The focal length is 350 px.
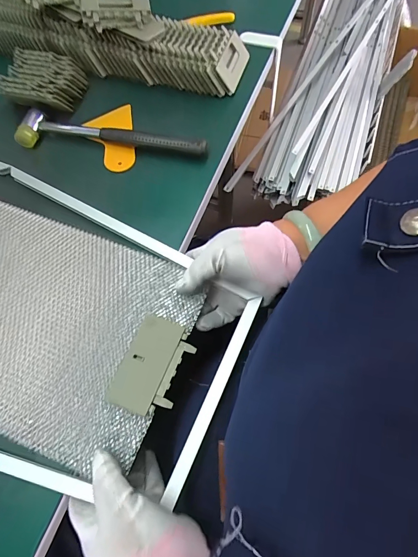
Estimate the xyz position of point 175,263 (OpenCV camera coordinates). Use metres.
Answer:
(-0.034, -0.015, 0.359)

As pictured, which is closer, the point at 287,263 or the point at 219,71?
the point at 287,263

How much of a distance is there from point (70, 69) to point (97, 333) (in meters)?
0.352

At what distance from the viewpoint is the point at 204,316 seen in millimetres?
364

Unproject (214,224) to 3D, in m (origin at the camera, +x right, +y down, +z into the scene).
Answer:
(0.018, -0.184, 1.180)

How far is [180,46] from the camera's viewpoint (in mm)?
454

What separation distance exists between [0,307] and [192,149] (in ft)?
0.888

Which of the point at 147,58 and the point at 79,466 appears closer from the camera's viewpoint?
the point at 79,466

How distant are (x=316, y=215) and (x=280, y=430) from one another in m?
0.224

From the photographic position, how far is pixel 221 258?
0.314 metres

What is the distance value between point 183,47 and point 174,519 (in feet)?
1.694

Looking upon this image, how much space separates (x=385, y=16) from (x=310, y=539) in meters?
0.933

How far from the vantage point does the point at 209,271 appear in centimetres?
32.2

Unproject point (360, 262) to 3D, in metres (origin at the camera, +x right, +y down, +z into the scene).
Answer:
(0.072, -0.007, 0.165)

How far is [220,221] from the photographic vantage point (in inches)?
46.43

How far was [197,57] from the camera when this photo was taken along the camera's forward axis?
17.35 inches

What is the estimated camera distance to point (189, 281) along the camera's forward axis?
0.331m

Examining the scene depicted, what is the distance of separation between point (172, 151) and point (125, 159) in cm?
5.9

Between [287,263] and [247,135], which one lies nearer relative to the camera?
[287,263]

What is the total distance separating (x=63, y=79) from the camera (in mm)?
443

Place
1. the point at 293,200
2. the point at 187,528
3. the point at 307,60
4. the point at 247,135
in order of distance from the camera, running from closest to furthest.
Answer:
the point at 187,528
the point at 293,200
the point at 307,60
the point at 247,135

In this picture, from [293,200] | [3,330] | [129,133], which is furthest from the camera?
[293,200]

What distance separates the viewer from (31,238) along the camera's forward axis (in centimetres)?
37.6
